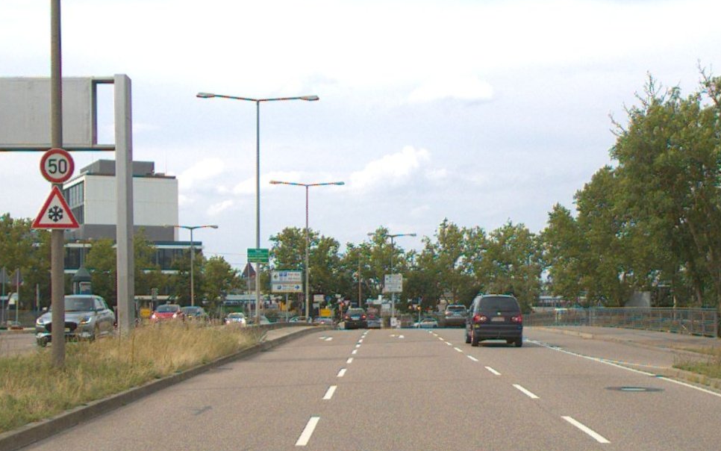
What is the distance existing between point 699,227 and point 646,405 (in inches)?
1239

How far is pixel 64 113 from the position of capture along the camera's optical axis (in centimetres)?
3220

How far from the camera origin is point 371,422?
50.0ft

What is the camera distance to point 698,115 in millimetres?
50627

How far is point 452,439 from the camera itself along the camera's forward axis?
525 inches

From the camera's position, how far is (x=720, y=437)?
1341cm

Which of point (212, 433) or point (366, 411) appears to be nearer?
point (212, 433)

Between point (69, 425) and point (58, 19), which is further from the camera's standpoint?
point (58, 19)

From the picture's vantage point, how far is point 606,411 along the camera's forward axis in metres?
16.5

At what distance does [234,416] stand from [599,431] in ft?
17.5

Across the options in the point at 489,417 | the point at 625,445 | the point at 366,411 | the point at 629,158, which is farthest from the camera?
the point at 629,158

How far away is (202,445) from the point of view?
13232 mm

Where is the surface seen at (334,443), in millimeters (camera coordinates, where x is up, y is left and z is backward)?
(-2266, 279, -13070)

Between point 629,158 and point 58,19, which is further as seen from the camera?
point 629,158

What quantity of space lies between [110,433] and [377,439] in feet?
11.5

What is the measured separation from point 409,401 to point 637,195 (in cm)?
2899

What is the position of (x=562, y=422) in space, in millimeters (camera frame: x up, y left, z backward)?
(-2350, -2522, -14845)

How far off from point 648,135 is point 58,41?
1195 inches

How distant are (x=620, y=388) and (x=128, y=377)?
865cm

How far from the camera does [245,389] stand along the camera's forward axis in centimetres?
2213

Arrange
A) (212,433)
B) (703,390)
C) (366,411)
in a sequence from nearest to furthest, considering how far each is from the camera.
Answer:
(212,433) → (366,411) → (703,390)

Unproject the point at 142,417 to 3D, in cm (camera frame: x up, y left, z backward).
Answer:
(-256, 306, -1697)

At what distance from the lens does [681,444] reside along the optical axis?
12.7 m
